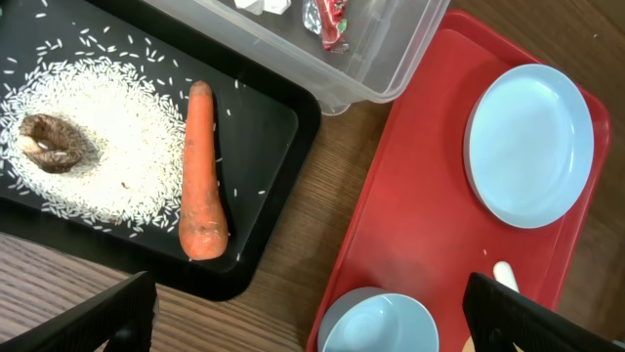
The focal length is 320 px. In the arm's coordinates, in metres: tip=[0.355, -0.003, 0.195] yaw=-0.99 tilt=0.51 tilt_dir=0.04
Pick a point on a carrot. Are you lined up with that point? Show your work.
Carrot: at (202, 218)
Going straight down, the gripper lands at: (251, 207)
Gap right in the image ≈ -0.040 m
Gap up in the image ≈ -0.003 m
Image right, in the arm's axes = (cos(yaw), sin(yaw)) = (cos(-0.99), sin(-0.99)) = (0.549, -0.836)
Image up, in the arm's axes = (-sin(yaw), cos(yaw)) = (0.836, 0.549)
Move = gap right · image right + gap up · image up = -0.040 · (0.549, -0.836) + (-0.003) · (0.836, 0.549) = (-0.024, 0.032) m
Goal = tip + move = (0.355, -0.003) + (-0.024, 0.032) = (0.331, 0.029) m
Length of the move = √((-0.024)² + 0.032²) = 0.040 m
Lined up (within 0.02 m)? 0.040 ≥ 0.02, so no
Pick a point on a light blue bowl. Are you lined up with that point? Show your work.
Light blue bowl: at (378, 321)
Going straight down, the gripper lands at: (251, 207)
Gap right in the image ≈ 0.131 m
Gap up in the image ≈ -0.123 m
Image right, in the arm's axes = (cos(yaw), sin(yaw)) = (cos(-0.99), sin(-0.99)) = (0.549, -0.836)
Image up, in the arm's axes = (-sin(yaw), cos(yaw)) = (0.836, 0.549)
Move = gap right · image right + gap up · image up = 0.131 · (0.549, -0.836) + (-0.123) · (0.836, 0.549) = (-0.031, -0.177) m
Goal = tip + move = (0.355, -0.003) + (-0.031, -0.177) = (0.324, -0.180) m
Length of the move = √((-0.031)² + (-0.177)²) = 0.180 m
Lined up (within 0.02 m)? 0.180 ≥ 0.02, so no
